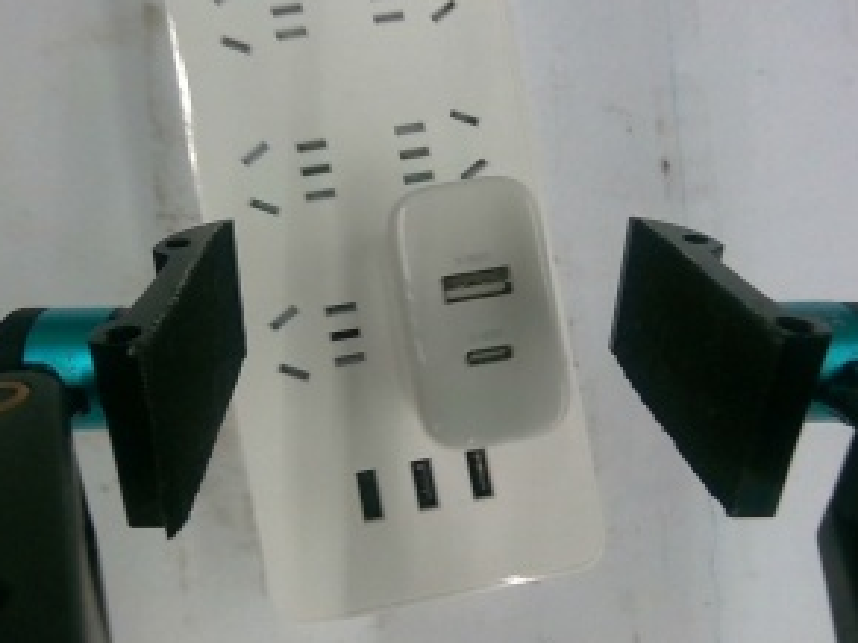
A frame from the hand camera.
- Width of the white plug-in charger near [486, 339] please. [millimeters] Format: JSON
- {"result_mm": 26}
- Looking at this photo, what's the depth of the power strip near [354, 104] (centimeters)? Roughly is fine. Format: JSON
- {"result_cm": 16}
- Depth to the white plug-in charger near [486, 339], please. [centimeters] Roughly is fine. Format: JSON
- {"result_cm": 11}
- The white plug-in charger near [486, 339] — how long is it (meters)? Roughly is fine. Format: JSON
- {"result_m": 0.05}
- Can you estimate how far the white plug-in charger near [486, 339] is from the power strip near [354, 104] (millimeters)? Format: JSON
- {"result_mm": 80}
